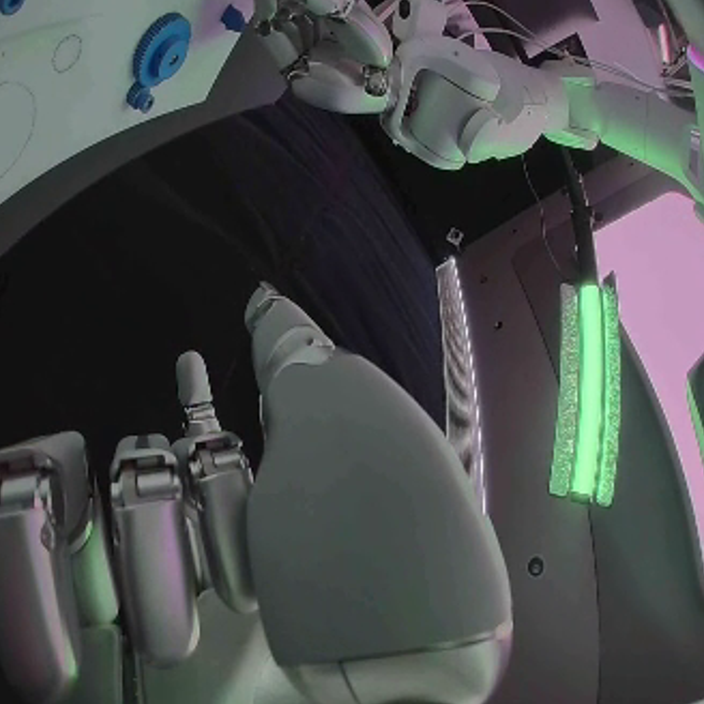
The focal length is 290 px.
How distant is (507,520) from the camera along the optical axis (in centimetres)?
130.4

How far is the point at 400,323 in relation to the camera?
162.2cm

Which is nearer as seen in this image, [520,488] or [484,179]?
[520,488]

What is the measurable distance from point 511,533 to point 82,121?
5.694 ft

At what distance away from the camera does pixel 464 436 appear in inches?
68.54

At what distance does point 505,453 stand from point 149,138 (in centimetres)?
181.7

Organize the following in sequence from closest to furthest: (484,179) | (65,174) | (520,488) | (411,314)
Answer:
(65,174) → (520,488) → (411,314) → (484,179)

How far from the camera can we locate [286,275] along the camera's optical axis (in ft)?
2.878

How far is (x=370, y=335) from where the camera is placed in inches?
48.97

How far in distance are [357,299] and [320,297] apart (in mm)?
284

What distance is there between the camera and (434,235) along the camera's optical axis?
314.2cm

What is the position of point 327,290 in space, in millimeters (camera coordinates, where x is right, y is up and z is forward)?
(-86, 180, 1064)

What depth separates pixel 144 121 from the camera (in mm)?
248

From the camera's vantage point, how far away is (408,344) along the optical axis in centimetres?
164.0

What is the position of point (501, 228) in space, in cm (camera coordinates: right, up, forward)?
(159.3, 105.3, 288.0)

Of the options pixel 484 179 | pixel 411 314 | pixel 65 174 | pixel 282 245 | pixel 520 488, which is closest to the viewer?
pixel 65 174

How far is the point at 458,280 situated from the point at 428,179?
864 mm

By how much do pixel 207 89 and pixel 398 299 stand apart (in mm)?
1498

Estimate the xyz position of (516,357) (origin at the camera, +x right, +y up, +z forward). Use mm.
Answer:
(1134, 3, 1891)

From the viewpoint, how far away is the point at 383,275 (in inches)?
65.01

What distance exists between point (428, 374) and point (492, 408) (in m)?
0.469

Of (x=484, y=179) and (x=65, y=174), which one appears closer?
(x=65, y=174)
